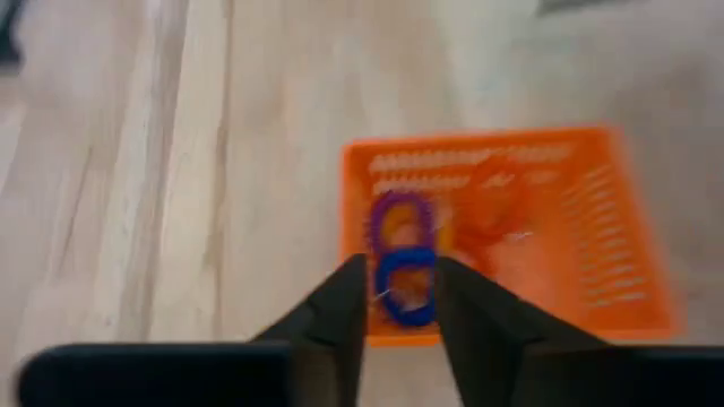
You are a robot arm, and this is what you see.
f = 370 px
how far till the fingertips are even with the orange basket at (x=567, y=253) 11.3 centimeters ahead.
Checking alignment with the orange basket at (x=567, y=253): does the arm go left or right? Right for the orange basket at (x=567, y=253).
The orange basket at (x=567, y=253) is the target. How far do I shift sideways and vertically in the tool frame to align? Go 12.0 centimeters right and 5.6 centimeters down.
